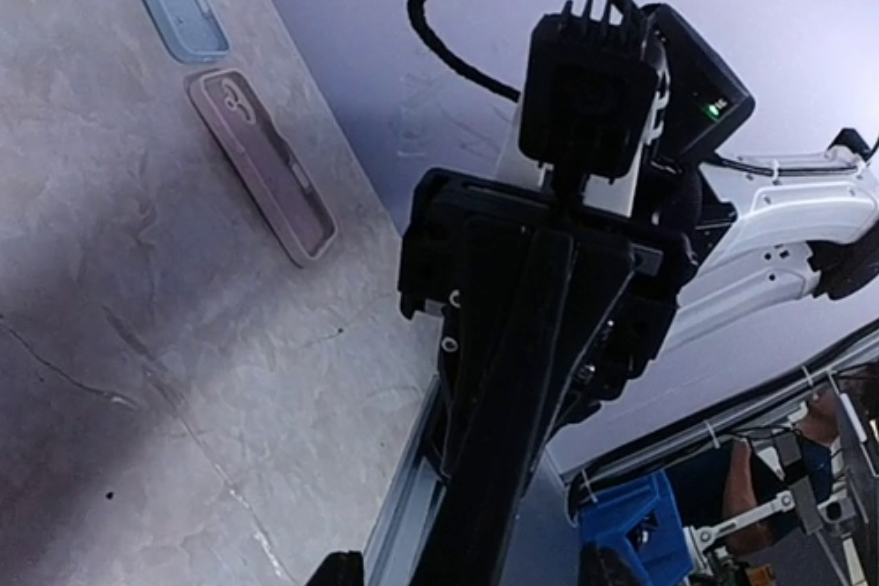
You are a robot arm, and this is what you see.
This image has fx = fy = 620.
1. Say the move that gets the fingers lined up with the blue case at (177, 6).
left: 20.4 centimetres, up: 8.5 centimetres
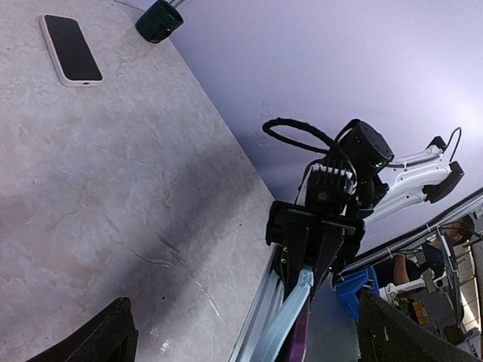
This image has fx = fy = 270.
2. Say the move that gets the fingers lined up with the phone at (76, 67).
left: 23.0 centimetres, up: 9.9 centimetres
